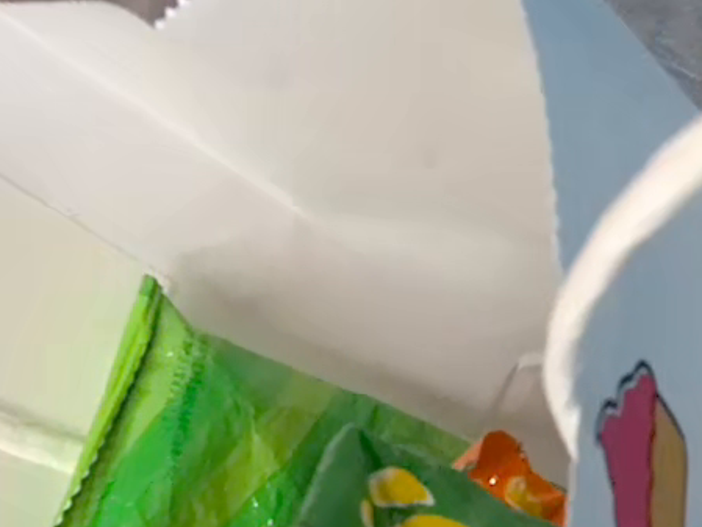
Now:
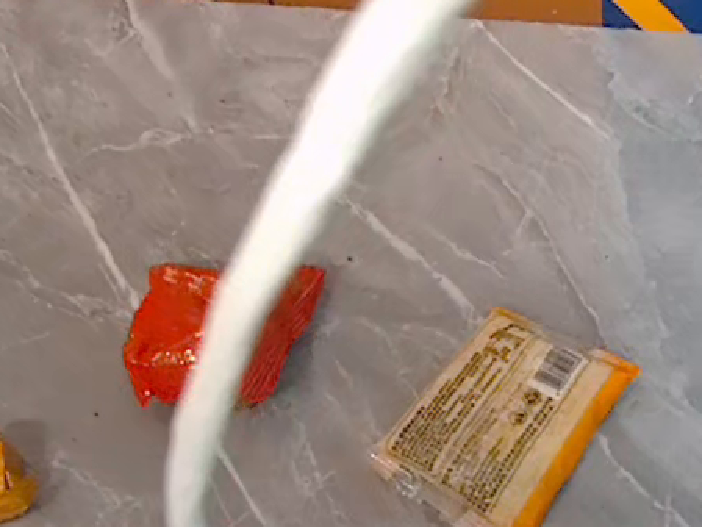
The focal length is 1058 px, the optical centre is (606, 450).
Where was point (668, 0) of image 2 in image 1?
out of view
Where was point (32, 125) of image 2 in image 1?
out of view
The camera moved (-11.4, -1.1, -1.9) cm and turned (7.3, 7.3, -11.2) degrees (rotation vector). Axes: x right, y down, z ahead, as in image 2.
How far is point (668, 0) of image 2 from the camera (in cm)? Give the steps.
In image 1: out of view, so can't triangulate
Depth by eye ≈ 60.0 cm
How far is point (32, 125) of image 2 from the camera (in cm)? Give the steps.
In image 1: out of view, so can't triangulate
Depth by eye ≈ 57.2 cm
